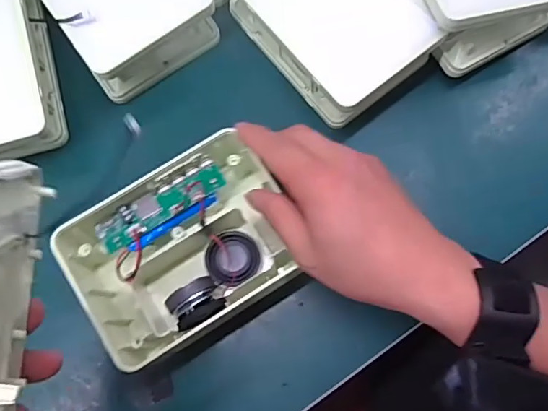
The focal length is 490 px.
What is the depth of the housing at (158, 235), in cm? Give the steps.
Opposite edges: (78, 301), (276, 184)
Actual span ≈ 15.7 cm
Span in pixels = √((276 - 78)² + (301 - 184)²) = 230 px
Depth = focal length × actual span / span in pixels = 490 × 15.7 / 230 = 33.4 cm
